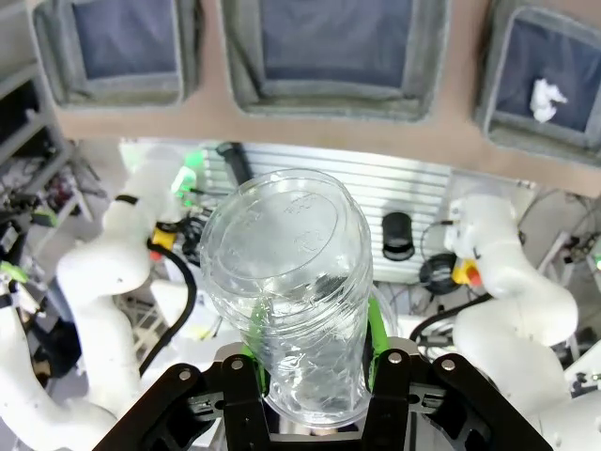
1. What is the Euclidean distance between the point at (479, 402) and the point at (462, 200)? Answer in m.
0.767 m
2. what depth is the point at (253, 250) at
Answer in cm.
10.0 cm
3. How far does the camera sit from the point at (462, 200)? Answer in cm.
75.5 cm
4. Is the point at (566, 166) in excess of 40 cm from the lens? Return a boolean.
true
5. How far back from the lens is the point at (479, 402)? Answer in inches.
3.1 in
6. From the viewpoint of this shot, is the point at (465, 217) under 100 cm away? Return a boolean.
true
